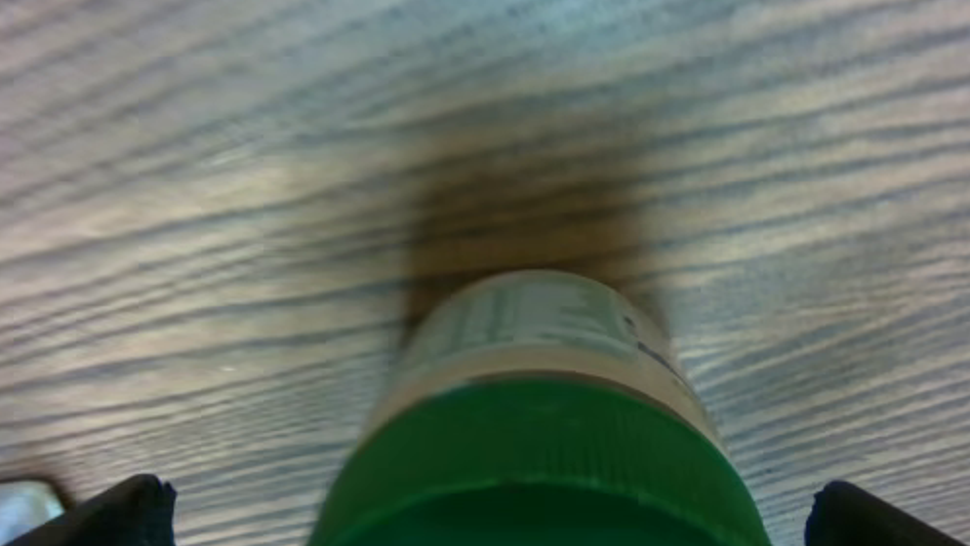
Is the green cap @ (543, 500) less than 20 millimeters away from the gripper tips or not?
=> no
